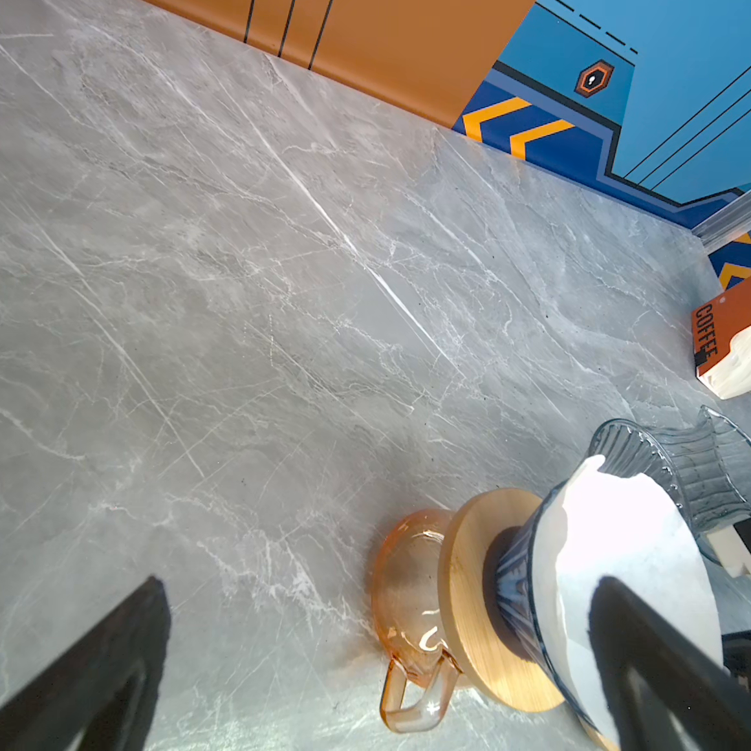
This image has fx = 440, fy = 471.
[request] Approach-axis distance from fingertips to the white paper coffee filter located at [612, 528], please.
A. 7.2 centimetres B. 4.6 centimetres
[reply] A
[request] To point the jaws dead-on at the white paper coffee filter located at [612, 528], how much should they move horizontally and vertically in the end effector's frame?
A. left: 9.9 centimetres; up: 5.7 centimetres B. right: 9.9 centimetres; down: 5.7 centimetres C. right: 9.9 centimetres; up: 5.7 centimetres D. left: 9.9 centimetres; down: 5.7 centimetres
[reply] B
